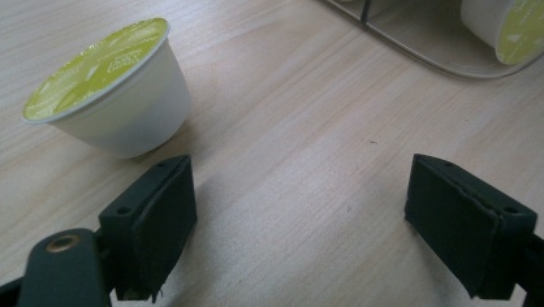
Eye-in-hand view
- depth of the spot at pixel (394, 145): 4.7 inches
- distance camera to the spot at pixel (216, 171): 4.5 inches
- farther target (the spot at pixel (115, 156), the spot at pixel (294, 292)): the spot at pixel (115, 156)
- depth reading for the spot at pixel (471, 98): 5.1 inches
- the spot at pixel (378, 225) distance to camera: 4.0 inches
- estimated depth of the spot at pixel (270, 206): 4.2 inches
